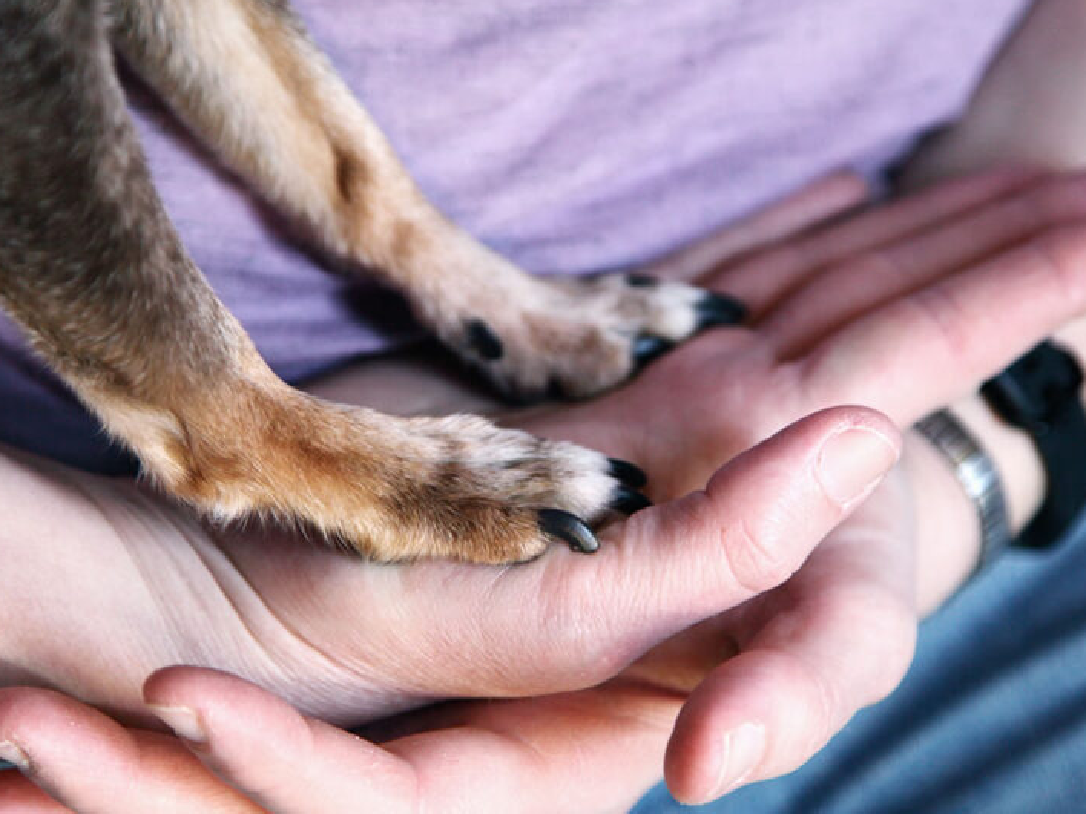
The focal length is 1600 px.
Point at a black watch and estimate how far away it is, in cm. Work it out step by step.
Position in the image: (1051, 436)
Endpoints: (1037, 347), (1065, 537)
Apparent size = √((1065 − 1037)² + (537 − 347)²) = 192 px
True size ≈ 3.8 cm
Depth = focal length × true size / apparent size = 1600 × 3.8 / 192 = 31.7 cm
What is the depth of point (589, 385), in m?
0.296
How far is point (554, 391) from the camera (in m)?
0.300
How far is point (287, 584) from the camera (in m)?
0.247
